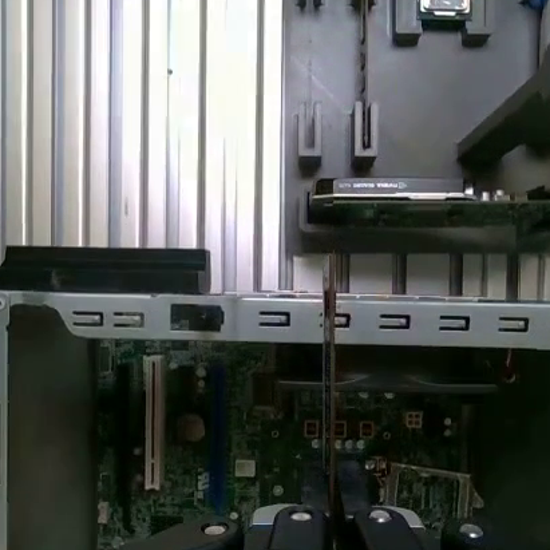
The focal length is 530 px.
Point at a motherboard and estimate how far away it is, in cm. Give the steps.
Location: (208, 430)
Edges: (98, 447), (463, 443)
Size in the image = √((463 - 98)² + (447 - 443)²) = 365 px
Actual size ≈ 24.5 cm
Distance = focal length × actual size / size in the image = 530 × 24.5 / 365 = 35.6 cm
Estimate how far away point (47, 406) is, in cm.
29.4
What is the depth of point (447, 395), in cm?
35.4
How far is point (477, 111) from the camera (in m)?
0.353
